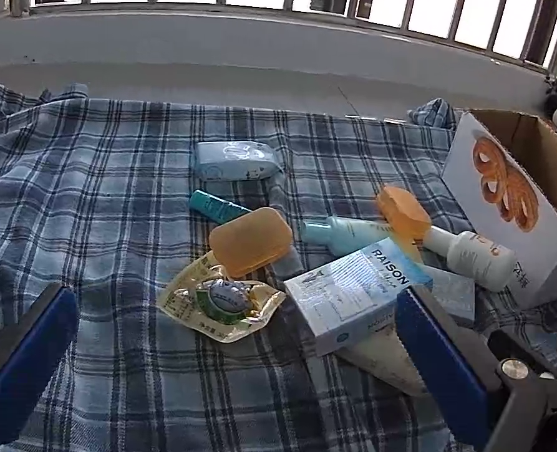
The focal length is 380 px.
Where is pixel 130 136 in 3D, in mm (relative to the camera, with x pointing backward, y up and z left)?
(-400, 99, 166)

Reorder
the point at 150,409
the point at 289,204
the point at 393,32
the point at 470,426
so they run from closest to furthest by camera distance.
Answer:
1. the point at 470,426
2. the point at 150,409
3. the point at 289,204
4. the point at 393,32

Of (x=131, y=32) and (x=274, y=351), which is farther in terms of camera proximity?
(x=131, y=32)

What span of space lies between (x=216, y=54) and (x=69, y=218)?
413 mm

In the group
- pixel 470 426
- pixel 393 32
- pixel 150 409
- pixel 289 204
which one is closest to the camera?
pixel 470 426

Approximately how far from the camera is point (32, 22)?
0.47 metres

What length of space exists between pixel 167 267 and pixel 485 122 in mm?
378

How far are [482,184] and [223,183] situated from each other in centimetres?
26.6

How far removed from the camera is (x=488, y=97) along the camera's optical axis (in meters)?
0.72

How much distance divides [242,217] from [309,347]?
0.376 ft

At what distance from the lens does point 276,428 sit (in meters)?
0.21

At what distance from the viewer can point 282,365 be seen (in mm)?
233

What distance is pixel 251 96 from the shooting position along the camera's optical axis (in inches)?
20.60

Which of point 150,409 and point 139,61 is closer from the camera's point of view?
point 150,409

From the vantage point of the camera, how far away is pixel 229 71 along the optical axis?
0.58m

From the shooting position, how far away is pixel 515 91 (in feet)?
2.37

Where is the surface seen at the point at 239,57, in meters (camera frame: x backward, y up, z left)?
(-0.594, 0.280, 0.062)

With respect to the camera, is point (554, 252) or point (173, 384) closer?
point (173, 384)

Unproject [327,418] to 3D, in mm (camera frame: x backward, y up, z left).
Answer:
(-206, -114, -31)

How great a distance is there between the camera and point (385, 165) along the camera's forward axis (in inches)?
17.38

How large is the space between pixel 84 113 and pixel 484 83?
76.1 cm

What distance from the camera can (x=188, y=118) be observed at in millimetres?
432
